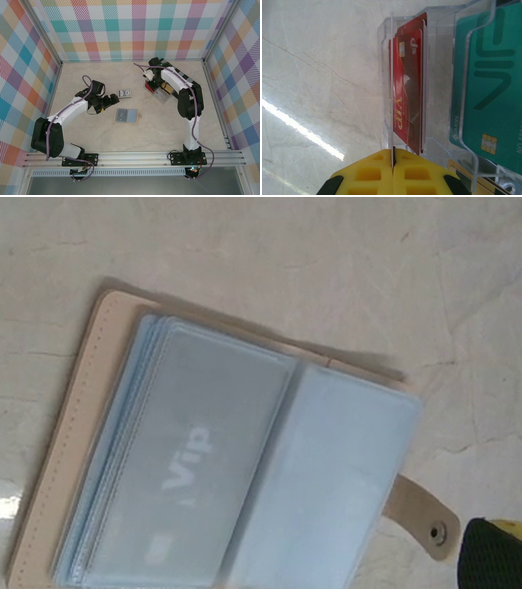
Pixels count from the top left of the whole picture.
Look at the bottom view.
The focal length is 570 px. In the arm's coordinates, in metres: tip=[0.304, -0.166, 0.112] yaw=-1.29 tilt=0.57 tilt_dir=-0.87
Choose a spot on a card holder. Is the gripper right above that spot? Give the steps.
Card holder: pixel (216, 464)
Going straight down, the gripper lands at: (23, 391)
Gap right in the image ~ 0.064 m
Gap up in the image ~ -0.036 m
Image right, in the arm's axes = (cos(yaw), sin(yaw)) = (cos(-1.29), sin(-1.29)) = (0.277, -0.961)
Image up, in the arm's axes = (-sin(yaw), cos(yaw)) = (0.961, 0.277)
Move = gap right * image right + gap up * image up = 0.064 * (0.277, -0.961) + (-0.036) * (0.961, 0.277) = (-0.017, -0.071) m
New position = tip + move = (0.304, -0.166) + (-0.017, -0.071) = (0.287, -0.237) m
Distance to move = sqrt((-0.017)**2 + (-0.071)**2) = 0.073 m
Lined up (within 0.02 m)? 0.073 >= 0.02, so no
